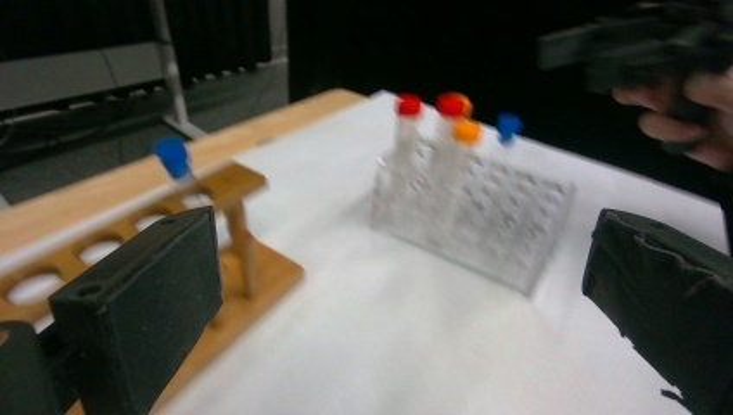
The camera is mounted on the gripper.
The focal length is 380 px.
How far is point (x=248, y=101) from me, looking through this camera (centimetres)?
It's about 208.2 centimetres away.
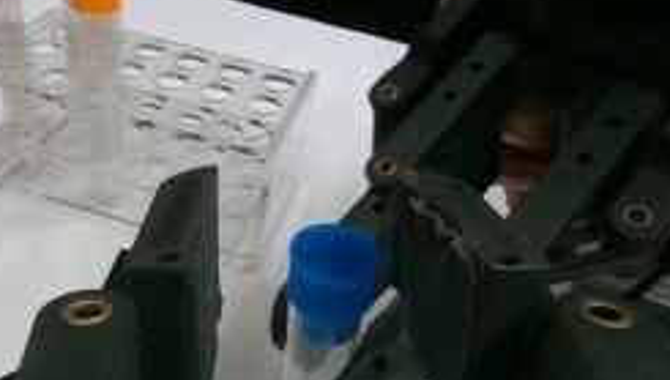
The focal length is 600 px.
How far is point (x=318, y=116) from me, looking through this camera (centimetres)?
It's about 41.9 centimetres away.
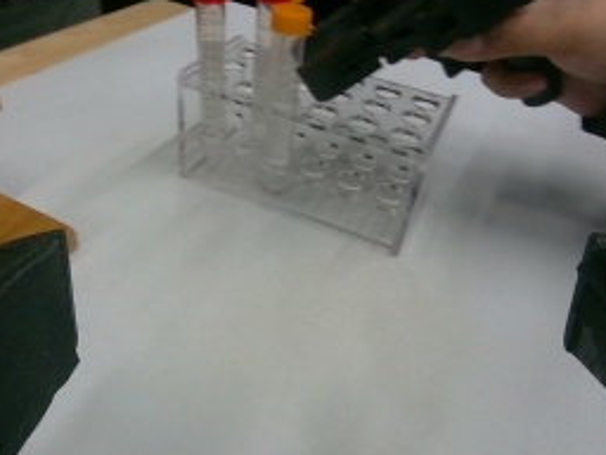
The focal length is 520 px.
How far is point (x=140, y=181) from me, looking through this camera (centimetres)?
It's about 33.7 centimetres away.
